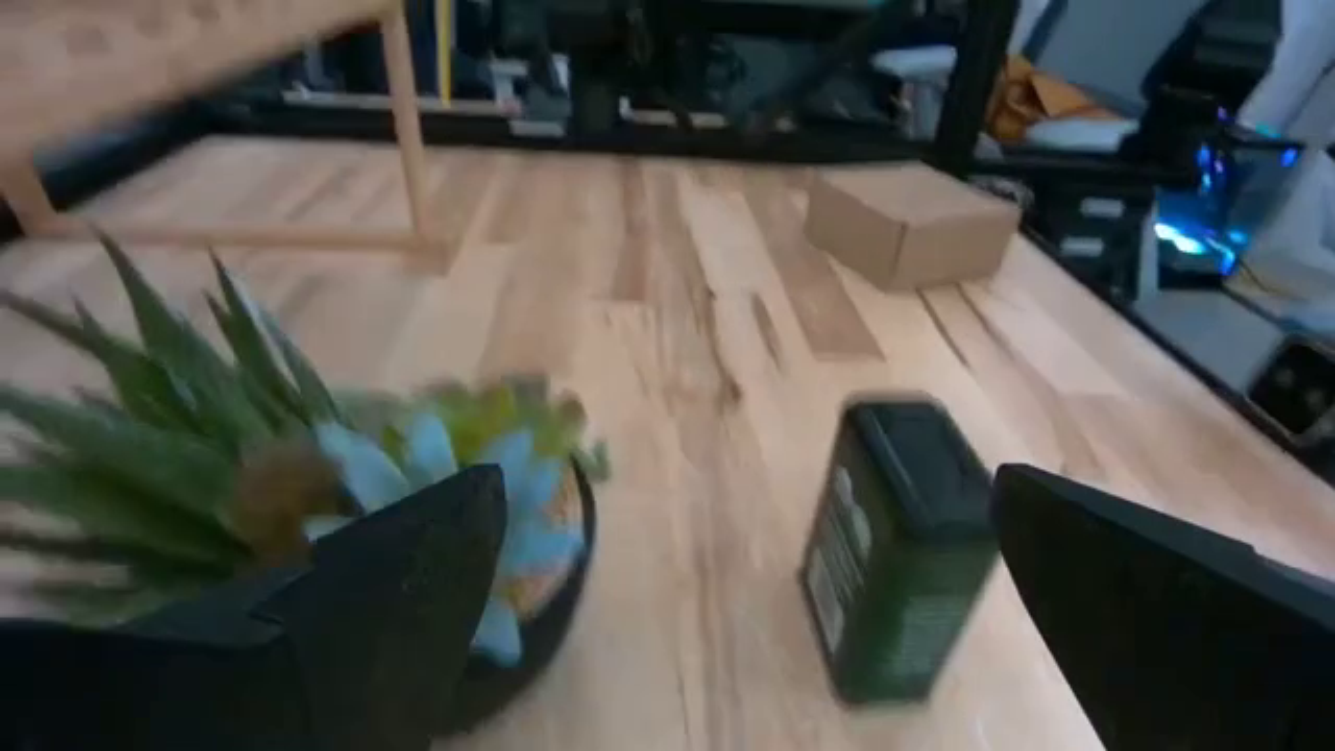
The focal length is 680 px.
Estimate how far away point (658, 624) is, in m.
0.236
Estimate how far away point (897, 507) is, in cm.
17.7
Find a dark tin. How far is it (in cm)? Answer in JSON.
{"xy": [897, 551], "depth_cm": 17.8}
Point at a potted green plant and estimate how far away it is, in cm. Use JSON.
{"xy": [274, 459], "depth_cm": 13.6}
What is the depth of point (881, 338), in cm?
41.4
